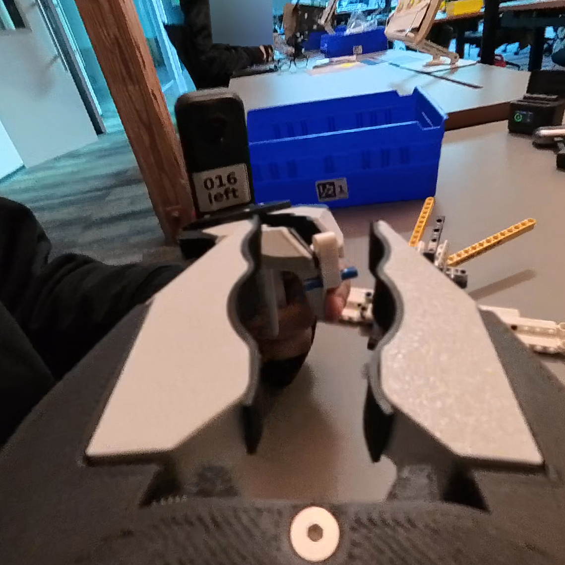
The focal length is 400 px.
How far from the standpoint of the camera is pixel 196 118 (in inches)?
10.24

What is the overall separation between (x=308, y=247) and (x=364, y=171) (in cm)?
35.9

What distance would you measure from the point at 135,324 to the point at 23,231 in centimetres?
35.0

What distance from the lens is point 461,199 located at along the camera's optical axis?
1.587ft

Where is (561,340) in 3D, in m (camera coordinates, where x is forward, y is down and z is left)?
(0.268, 0.040, -0.197)

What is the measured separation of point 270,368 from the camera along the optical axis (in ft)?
0.964

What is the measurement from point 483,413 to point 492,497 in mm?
14

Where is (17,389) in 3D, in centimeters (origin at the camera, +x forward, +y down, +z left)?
(27.3, 6.5, 16.5)

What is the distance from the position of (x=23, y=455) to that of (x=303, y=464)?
20.5cm

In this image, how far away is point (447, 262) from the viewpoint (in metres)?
0.327

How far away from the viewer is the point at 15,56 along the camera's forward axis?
3.969 m

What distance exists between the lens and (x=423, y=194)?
497mm

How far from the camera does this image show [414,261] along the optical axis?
0.106 m

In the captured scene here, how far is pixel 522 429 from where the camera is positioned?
0.065m

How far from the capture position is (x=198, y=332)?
0.088m

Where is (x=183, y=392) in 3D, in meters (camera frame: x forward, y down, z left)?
(0.075, 0.019, 0.017)
